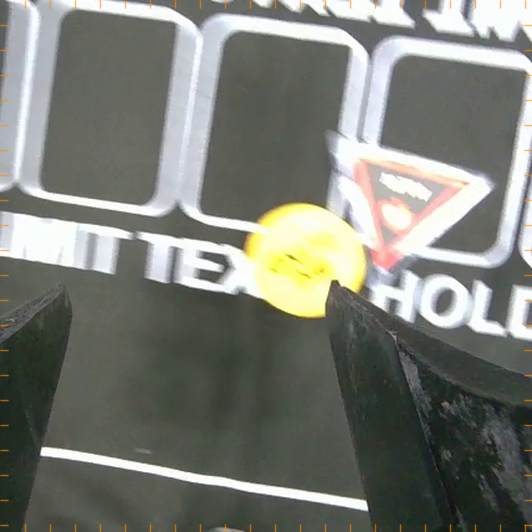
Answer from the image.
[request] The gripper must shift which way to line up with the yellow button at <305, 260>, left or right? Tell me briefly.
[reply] For the yellow button at <305, 260>, it's right.
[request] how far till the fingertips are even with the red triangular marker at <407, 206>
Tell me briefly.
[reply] Roughly 0.074 m.
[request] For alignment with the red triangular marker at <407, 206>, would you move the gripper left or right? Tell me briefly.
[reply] Right, no doubt.
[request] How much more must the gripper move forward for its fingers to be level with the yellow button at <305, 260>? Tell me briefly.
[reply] Around 0.056 m to go.
